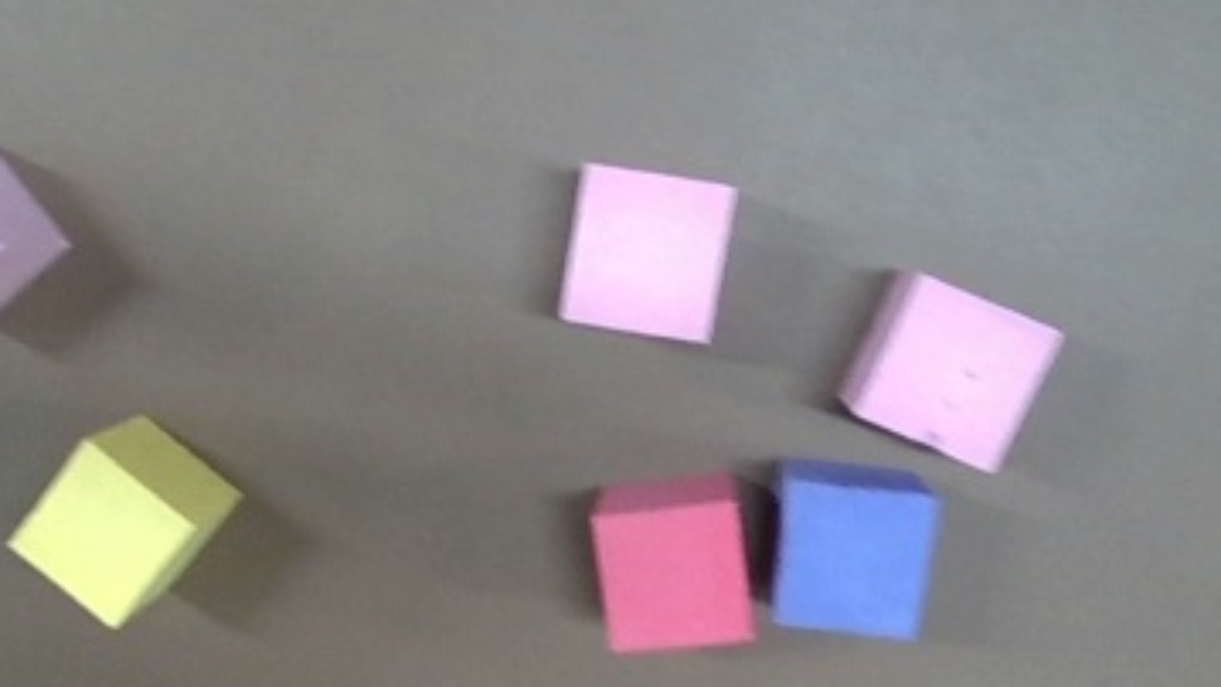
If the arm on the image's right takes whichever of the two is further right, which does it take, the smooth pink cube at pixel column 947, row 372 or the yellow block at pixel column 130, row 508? the smooth pink cube
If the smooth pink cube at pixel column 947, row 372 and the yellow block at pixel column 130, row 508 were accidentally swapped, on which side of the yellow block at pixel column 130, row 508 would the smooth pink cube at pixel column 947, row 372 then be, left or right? left
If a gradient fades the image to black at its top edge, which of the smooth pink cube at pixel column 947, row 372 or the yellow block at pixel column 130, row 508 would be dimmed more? the smooth pink cube
